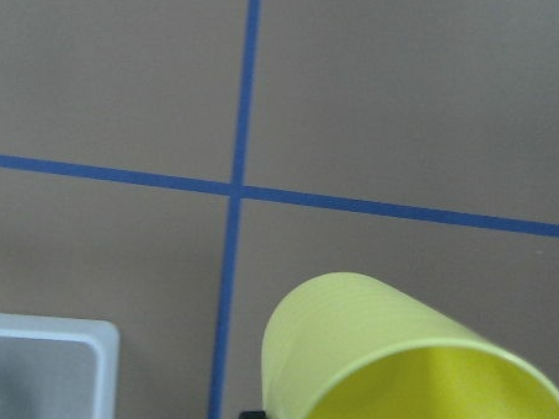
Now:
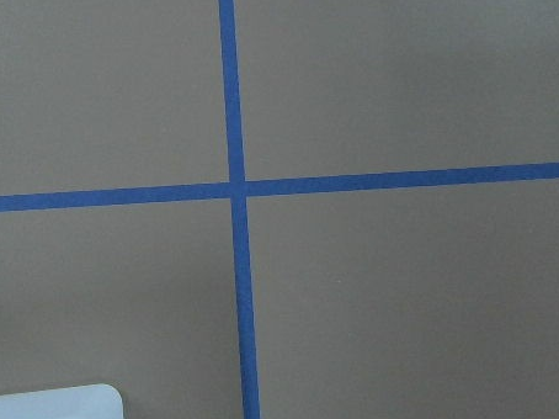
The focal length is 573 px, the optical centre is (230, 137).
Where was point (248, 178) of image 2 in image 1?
[245, 183]
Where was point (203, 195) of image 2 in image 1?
[208, 190]
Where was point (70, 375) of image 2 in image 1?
[79, 313]
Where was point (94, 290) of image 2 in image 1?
[108, 250]
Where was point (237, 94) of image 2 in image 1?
[249, 113]
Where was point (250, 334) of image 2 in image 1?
[226, 307]
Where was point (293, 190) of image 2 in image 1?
[281, 199]
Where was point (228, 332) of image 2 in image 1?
[209, 302]
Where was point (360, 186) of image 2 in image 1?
[334, 205]
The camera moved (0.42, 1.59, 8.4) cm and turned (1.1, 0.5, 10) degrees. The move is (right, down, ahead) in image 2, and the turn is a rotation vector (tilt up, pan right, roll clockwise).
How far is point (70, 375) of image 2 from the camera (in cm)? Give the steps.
Same point in image 1: (79, 313)
Lens distortion: small
With the camera's turn undone = (79, 313) rotated by (-1.1, -0.5, -10) degrees = (107, 350)
Shift in x = 107 - 70 = 37 px
Pixels from centre = 107 - 230 = -123 px
Depth = (focal length · move right - pixels from centre · move ahead) / shift = (573 · 0.42 - (-123) · 8.4) / 37 = (240.66 - (-1033.2)) / 37 = 1273.86 / 37 = 34.4 cm
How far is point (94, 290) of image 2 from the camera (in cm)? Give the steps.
Same point in image 1: (108, 250)
Lens distortion: small
With the camera's turn undone = (108, 250) rotated by (-1.1, -0.5, -10) degrees = (125, 282)
Shift in x = 125 - 94 = 31 px
Pixels from centre = 125 - 230 = -105 px
Depth = (focal length · move right - pixels from centre · move ahead) / shift = (573 · 0.42 - (-105) · 8.4) / 31 = (240.66 - (-882)) / 31 = 1122.66 / 31 = 36.2 cm
